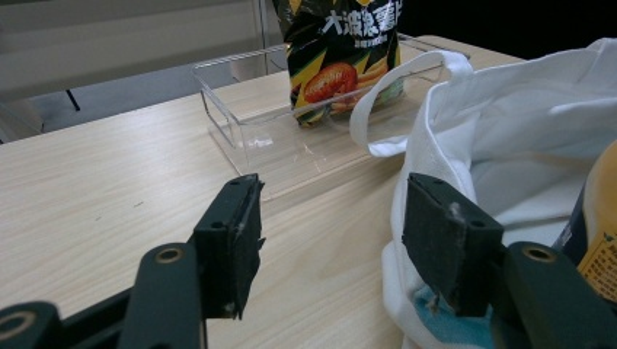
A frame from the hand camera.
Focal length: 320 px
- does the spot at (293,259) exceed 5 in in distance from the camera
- Yes.
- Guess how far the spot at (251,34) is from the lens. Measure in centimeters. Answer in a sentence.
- From the lens, the spot at (251,34) is about 159.6 cm away.
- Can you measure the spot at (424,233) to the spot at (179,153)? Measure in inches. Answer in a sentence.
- distance from the spot at (424,233) to the spot at (179,153) is roughly 12.2 in
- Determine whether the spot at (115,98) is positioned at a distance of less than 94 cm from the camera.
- No.
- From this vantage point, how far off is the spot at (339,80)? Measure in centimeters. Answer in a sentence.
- In camera coordinates, the spot at (339,80) has a depth of 32.3 cm.
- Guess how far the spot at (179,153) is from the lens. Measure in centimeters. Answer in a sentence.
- From the lens, the spot at (179,153) is about 34.7 cm away.
